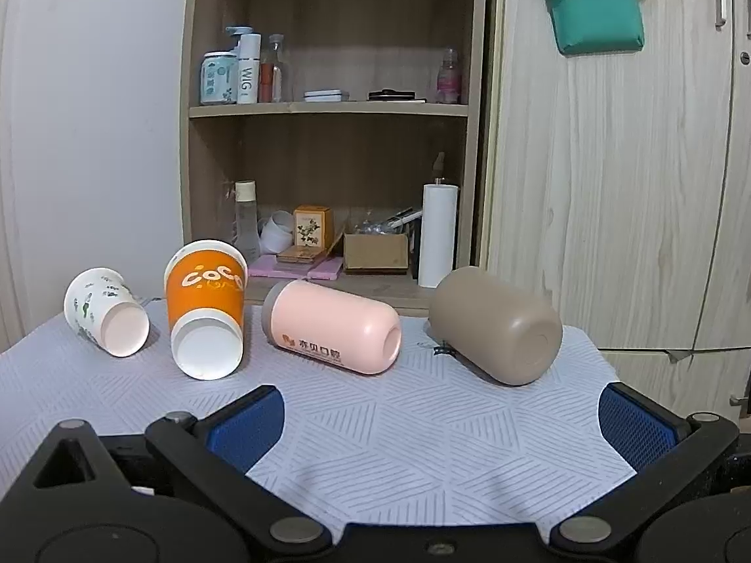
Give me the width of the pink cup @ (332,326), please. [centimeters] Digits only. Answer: 6.1
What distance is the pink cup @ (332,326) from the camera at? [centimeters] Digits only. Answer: 38.1
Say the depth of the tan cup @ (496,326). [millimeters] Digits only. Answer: 378
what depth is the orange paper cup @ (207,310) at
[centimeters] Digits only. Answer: 34.9
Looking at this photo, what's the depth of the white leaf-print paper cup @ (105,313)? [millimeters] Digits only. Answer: 343
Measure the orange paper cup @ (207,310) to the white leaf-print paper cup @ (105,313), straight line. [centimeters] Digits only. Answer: 10.2
